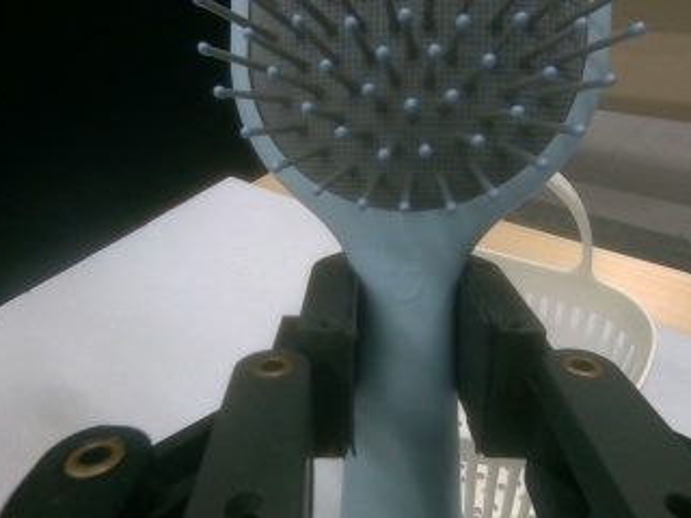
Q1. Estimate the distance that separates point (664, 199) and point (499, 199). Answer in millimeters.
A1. 1973

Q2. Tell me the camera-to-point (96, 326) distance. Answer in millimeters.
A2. 400

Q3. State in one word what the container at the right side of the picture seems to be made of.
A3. Plastic

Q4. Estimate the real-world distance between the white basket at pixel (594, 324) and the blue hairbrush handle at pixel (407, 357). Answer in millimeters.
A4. 182

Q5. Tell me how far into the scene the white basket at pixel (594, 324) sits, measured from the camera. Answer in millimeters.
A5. 231

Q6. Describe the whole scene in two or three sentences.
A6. A black gripper holds a light blue paddle hairbrush upright by its handle, with its bristles facing the camera. Behind it, a cream-white slotted basket with a looped handle sits on a table with a white surface and a light wood edge. The background is very dark on the left and beige and grey on the right.

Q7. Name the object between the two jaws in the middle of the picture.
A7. It is a light blue paddle hairbrush.

